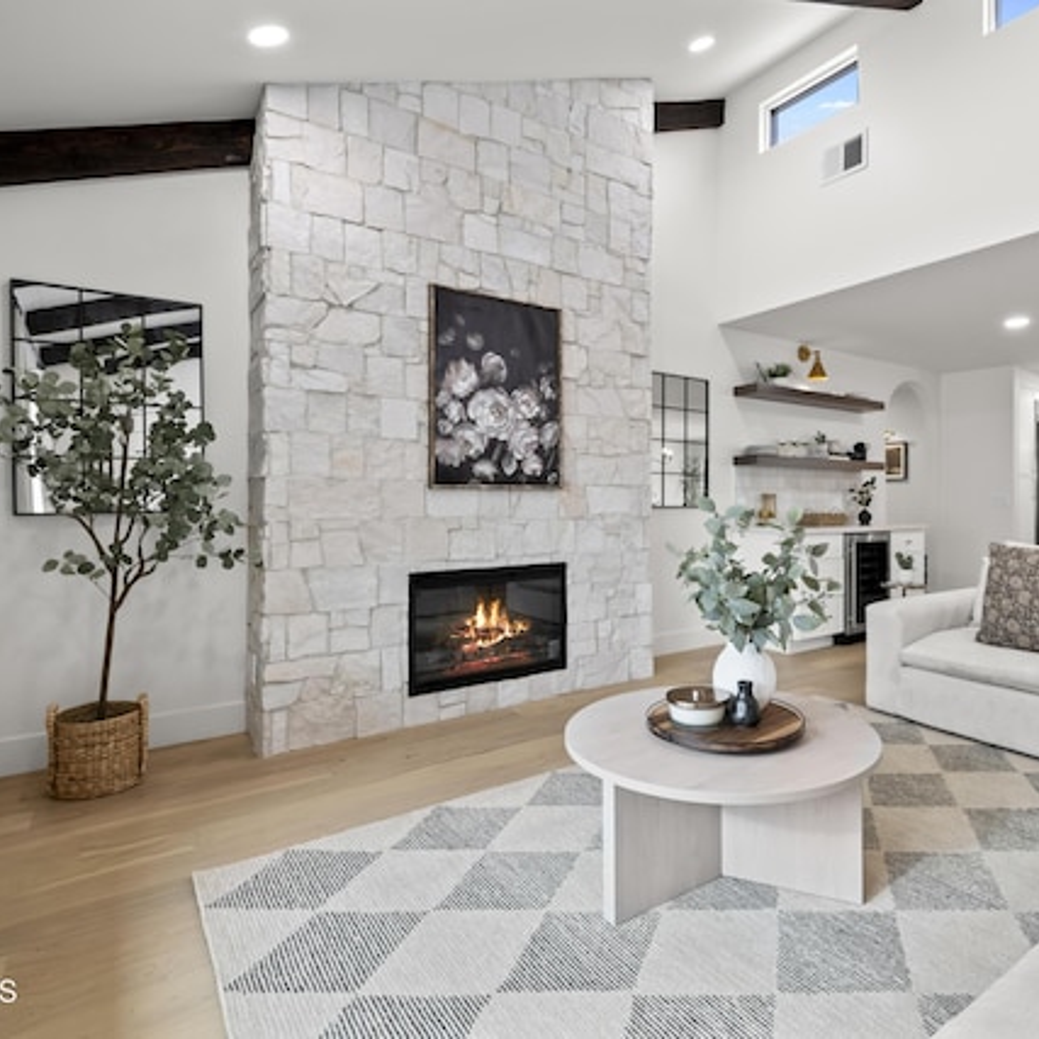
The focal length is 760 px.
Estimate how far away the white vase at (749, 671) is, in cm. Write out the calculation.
Endpoints: (713, 663), (776, 688)
True size ≈ 19.6 cm
Apparent size = √((776 − 713)² + (688 − 663)²) = 68 px
Distance from the camera = focal length × true size / apparent size = 760 × 19.6 / 68 = 219.1 cm
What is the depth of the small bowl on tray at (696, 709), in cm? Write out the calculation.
Endpoints: (664, 699), (727, 702)
True size ≈ 17.7 cm
Apparent size = √((727 − 664)² + (702 − 699)²) = 63 px
Distance from the camera = focal length × true size / apparent size = 760 × 17.7 / 63 = 213.5 cm
